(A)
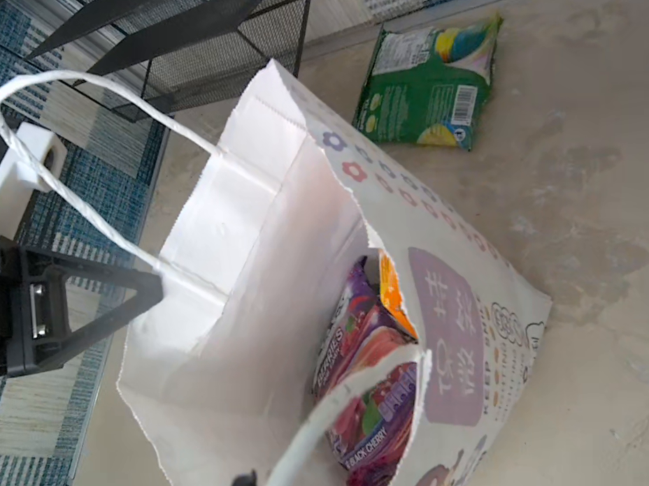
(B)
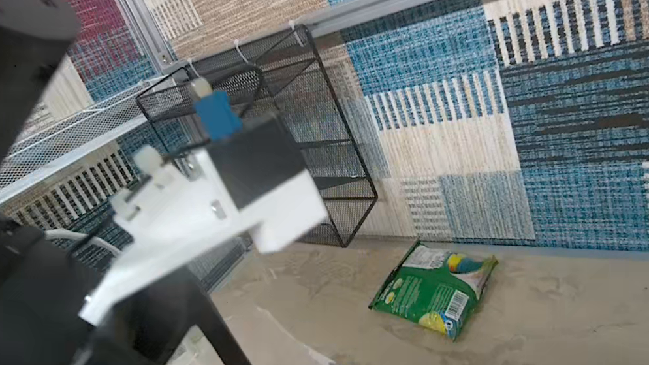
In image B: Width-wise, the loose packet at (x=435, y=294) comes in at 134 mm.
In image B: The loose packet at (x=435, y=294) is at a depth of 589 mm.
